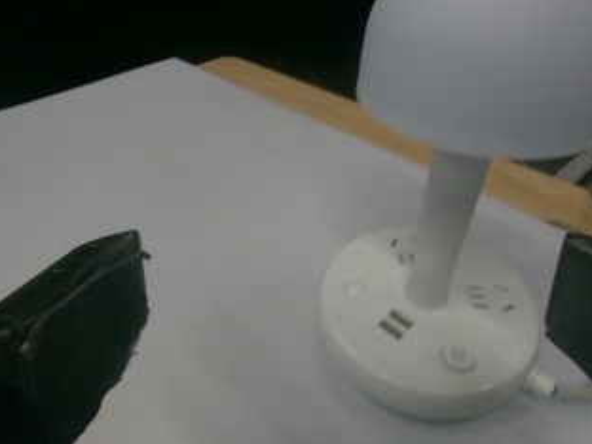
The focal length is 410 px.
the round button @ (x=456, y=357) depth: 0.193 metres
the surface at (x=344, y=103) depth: 0.519 metres
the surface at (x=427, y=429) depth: 0.198 metres
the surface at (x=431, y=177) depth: 0.176 metres
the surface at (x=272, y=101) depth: 0.490 metres
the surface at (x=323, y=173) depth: 0.370 metres
